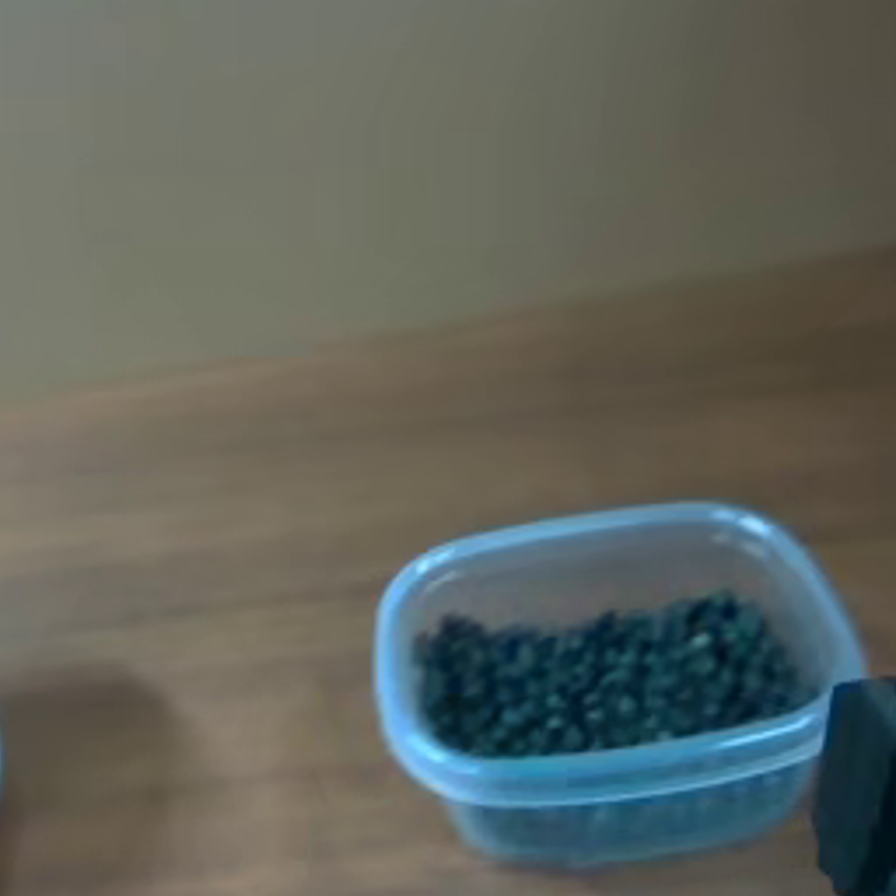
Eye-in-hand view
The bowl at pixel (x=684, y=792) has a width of 158mm.
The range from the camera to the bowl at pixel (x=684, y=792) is 350mm.
